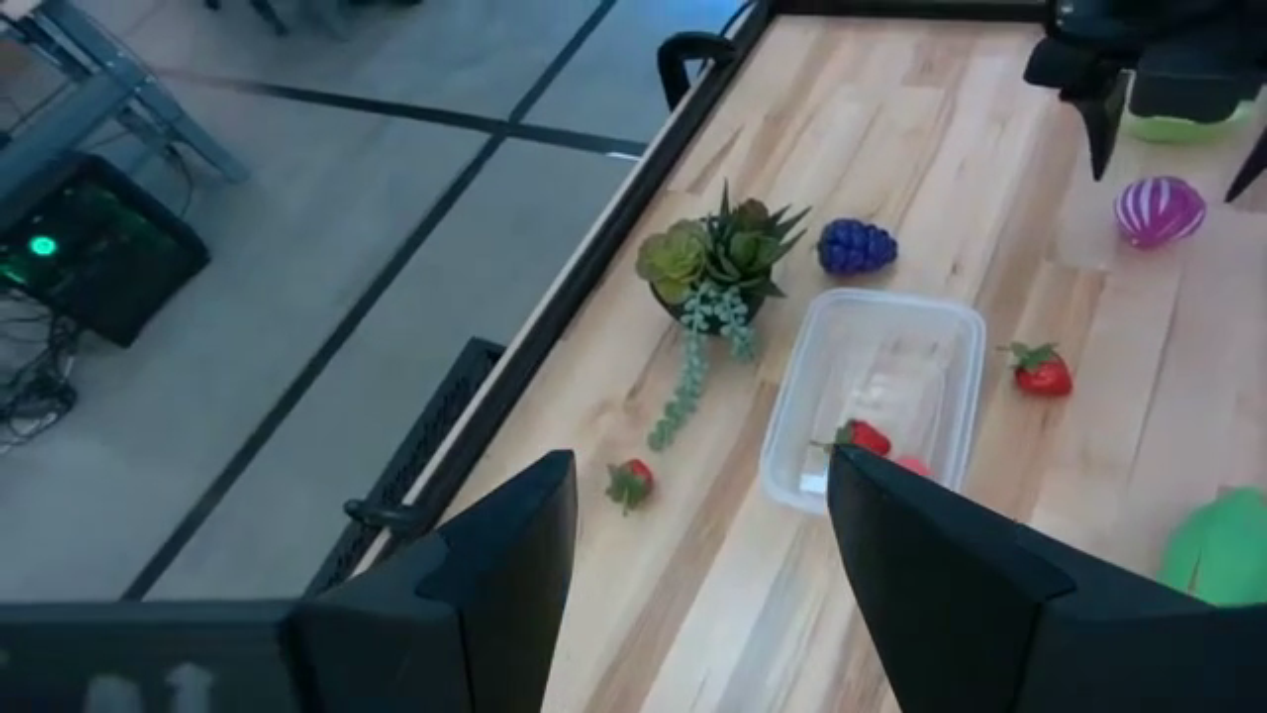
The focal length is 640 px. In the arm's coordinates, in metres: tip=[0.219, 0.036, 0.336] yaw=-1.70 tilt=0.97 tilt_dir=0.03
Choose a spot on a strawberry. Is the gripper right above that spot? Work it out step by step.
Strawberry: pixel (630, 488)
Going straight down, the gripper lands at: (793, 712)
Error right in the image: about -0.099 m
Error up in the image: about 0.149 m
Image right, in the arm's axes = (cos(yaw), sin(yaw)) = (cos(-1.70), sin(-1.70)) = (-0.129, -0.992)
Image up, in the arm's axes = (-sin(yaw), cos(yaw)) = (0.992, -0.129)
Move = error right * image right + error up * image up = -0.099 * (-0.129, -0.992) + 0.149 * (0.992, -0.129) = (0.161, 0.079) m
Target = tip + move = (0.219, 0.036) + (0.161, 0.079) = (0.380, 0.115) m
Length of the move = sqrt(0.161^2 + 0.079^2) = 0.179 m
Lined up (within 0.02 m)? 0.179 >= 0.02, so no
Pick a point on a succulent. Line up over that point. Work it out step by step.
Succulent: pixel (676, 248)
Going straight down, the gripper lands at: (793, 712)
Error right in the image: about -0.046 m
Error up in the image: about 0.321 m
Image right, in the arm's axes = (cos(yaw), sin(yaw)) = (cos(-1.70), sin(-1.70)) = (-0.129, -0.992)
Image up, in the arm's axes = (-sin(yaw), cos(yaw)) = (0.992, -0.129)
Move = error right * image right + error up * image up = -0.046 * (-0.129, -0.992) + 0.321 * (0.992, -0.129) = (0.324, 0.004) m
Target = tip + move = (0.219, 0.036) + (0.324, 0.004) = (0.543, 0.040) m
Length of the move = sqrt(0.324^2 + 0.004^2) = 0.324 m
Lined up already (within 0.02 m)? 0.324 >= 0.02, so no
